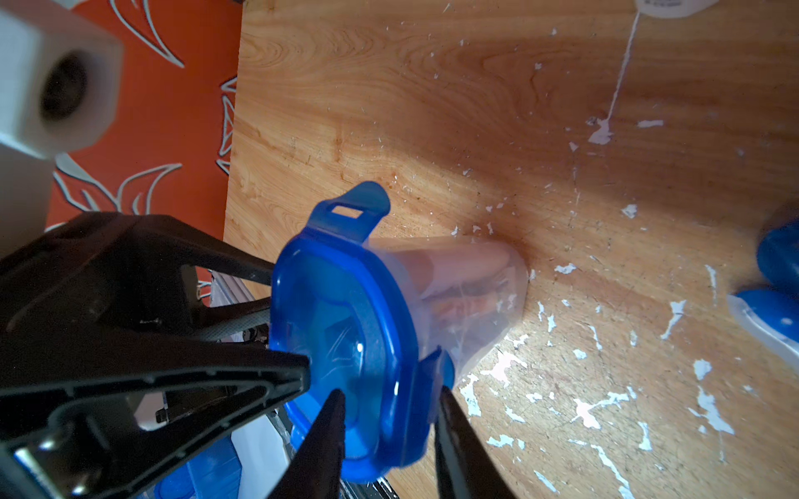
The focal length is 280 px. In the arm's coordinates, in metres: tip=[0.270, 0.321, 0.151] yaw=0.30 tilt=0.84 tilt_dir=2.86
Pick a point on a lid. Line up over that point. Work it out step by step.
Lid: at (375, 356)
Going straight down, the gripper lands at: (392, 402)
Offset right in the picture ~ -0.001 m
Offset up in the picture ~ 0.017 m
Picture right, in the arm's axes = (cos(yaw), sin(yaw)) = (cos(0.30), sin(0.30)) = (0.955, 0.296)
Picture up, in the arm's axes = (-sin(yaw), cos(yaw)) = (-0.296, 0.955)
Move = offset right * picture right + offset up * picture up = -0.001 * (0.955, 0.296) + 0.017 * (-0.296, 0.955) = (-0.006, 0.016) m
Target = tip + move = (0.270, 0.321) + (-0.006, 0.016) = (0.264, 0.337) m
Distance to move = sqrt((-0.006)**2 + 0.016**2) = 0.017 m
Already lined up (within 0.02 m)? 0.017 < 0.02, so yes
